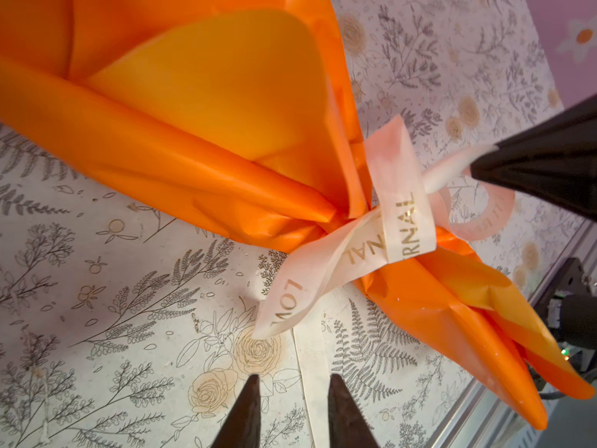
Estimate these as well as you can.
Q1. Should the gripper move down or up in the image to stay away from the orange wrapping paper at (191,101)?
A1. Down

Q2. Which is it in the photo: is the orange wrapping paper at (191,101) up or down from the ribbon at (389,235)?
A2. Up

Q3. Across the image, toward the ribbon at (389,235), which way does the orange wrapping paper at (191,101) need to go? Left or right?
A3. Right

